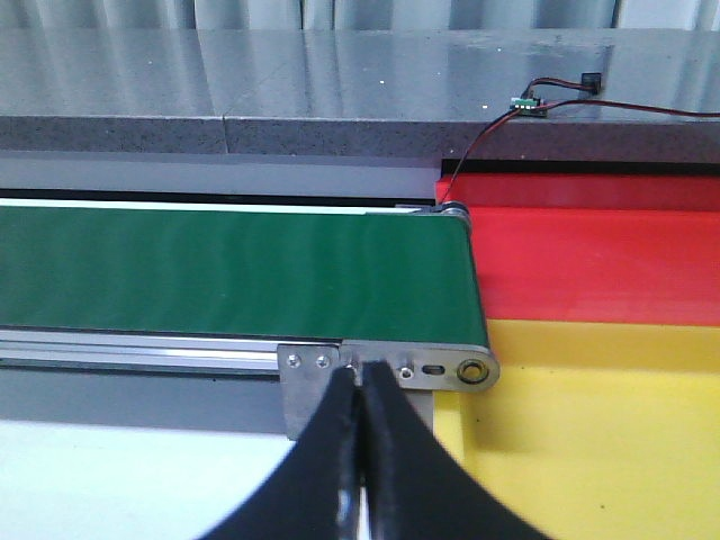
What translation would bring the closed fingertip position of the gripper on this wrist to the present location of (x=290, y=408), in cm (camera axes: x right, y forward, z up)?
(-4.0, 19.3, -5.3)

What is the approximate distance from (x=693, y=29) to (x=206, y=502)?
1.156 m

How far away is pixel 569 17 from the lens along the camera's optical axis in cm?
107.1

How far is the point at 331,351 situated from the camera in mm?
288

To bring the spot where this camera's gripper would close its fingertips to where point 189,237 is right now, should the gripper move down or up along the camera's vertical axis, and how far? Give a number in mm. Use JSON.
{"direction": "up", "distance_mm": 45}

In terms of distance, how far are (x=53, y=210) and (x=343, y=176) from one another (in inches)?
10.79

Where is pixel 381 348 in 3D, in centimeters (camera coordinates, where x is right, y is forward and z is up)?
(1.3, 28.3, -4.7)

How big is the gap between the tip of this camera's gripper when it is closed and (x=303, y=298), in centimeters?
20.9

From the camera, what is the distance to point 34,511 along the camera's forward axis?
0.285 meters

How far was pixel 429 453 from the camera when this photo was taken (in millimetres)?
79

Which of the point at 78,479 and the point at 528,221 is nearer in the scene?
the point at 78,479

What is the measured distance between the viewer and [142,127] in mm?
566

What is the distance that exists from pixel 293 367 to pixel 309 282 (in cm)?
6.1

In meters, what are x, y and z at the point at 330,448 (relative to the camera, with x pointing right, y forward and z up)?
(-0.004, 0.081, -0.028)

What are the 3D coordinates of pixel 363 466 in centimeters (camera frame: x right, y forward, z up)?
(0.1, 9.2, -3.5)

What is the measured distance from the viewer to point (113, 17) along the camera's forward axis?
113.4 centimetres

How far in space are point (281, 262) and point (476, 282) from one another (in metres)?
0.124

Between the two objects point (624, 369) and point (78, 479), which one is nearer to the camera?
point (78, 479)

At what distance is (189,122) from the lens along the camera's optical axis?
55.7cm

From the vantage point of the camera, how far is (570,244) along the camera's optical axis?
19.89 inches

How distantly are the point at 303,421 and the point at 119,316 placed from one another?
11.7cm

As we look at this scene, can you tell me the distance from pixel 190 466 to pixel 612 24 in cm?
110.8

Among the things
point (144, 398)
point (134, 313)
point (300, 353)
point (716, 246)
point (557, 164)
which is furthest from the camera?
point (557, 164)

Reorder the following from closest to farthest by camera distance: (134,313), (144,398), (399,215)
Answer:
(134,313) < (144,398) < (399,215)

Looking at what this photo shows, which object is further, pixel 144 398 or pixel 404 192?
pixel 404 192

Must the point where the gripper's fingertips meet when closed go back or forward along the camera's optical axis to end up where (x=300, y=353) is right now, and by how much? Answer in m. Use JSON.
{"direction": "forward", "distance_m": 0.174}

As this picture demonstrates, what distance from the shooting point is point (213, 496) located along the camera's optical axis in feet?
0.954
